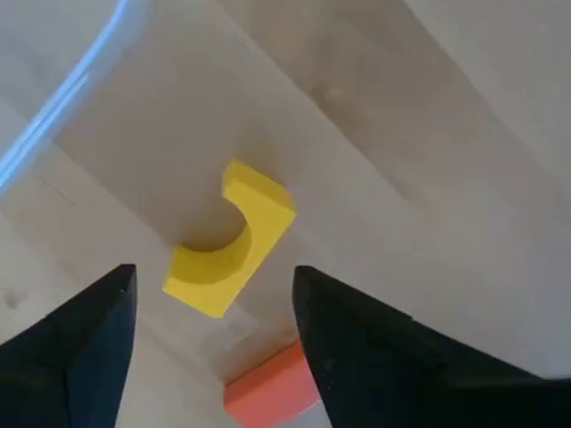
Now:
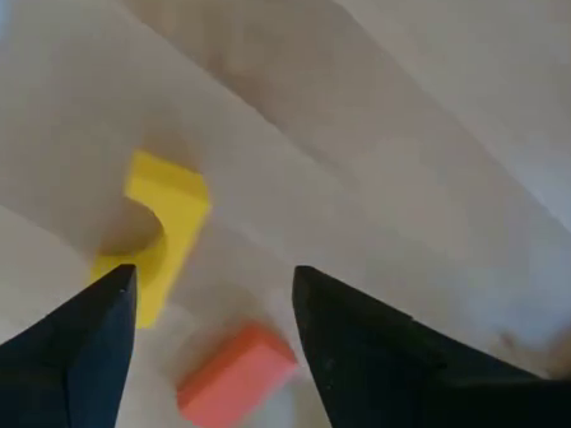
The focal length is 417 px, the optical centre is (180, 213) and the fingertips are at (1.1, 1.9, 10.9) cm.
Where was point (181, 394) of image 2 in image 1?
[228, 391]
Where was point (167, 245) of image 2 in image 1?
[250, 245]
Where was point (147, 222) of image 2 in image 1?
[235, 222]
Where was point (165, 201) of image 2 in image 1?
[255, 206]
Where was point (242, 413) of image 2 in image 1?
[284, 421]
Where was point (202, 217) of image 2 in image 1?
[288, 224]
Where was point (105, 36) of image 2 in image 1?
[220, 51]
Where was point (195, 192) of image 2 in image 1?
[283, 202]
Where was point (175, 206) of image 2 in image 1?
[264, 212]
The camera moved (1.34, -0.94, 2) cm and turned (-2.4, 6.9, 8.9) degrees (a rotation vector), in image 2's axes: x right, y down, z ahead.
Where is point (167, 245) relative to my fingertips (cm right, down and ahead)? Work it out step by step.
Match in image 1: (250, 245)
Lens distortion: small
With the camera's turn undone = (250, 245) rotated by (2.4, -6.9, -8.9) degrees = (202, 220)
Shift in x = 202 − 167 = 35 px
Pixels from centre = 202 − 180 = 22 px
Depth = (focal length × move right − pixels from centre × move ahead) ÷ shift = (417 × 1.34 − 22 × 2) ÷ 35 = (558.78 − 44) ÷ 35 = 514.78 ÷ 35 = 14.7 cm
Right of the camera = (x − centre x) × depth ÷ focal length = (167 − 180) × 14.7 ÷ 417 = -0.5 cm
Down from the camera = (y − centre y) × depth ÷ focal length = (245 − 213) × 14.7 ÷ 417 = 1.1 cm
Offset = (right, down, depth) − fingertips = (-0.5, 1.1, 14.7) − (1.1, 1.9, 10.9) = (-1.6, -0.8, 3.8) cm
Between the fingers? no
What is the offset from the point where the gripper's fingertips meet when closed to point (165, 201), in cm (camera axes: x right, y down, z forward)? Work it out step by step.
Match in image 1: (255, 206)
Lens distortion: small
With the camera's turn undone = (255, 206) rotated by (2.4, -6.9, -8.9) degrees = (201, 181)
Shift in x = 201 − 165 = 36 px
Pixels from centre = 201 − 180 = 21 px
Depth = (focal length × move right − pixels from centre × move ahead) ÷ shift = (417 × 1.34 − 21 × 2) ÷ 36 = (558.78 − 42) ÷ 36 = 516.78 ÷ 36 = 14.4 cm
Right of the camera = (x − centre x) × depth ÷ focal length = (165 − 180) × 14.4 ÷ 417 = -0.5 cm
Down from the camera = (y − centre y) × depth ÷ focal length = (201 − 213) × 14.4 ÷ 417 = -0.4 cm
Offset = (right, down, depth) − fingertips = (-0.5, -0.4, 14.4) − (1.1, 1.9, 10.9) = (-1.6, -2.3, 3.5) cm
Between the fingers? no
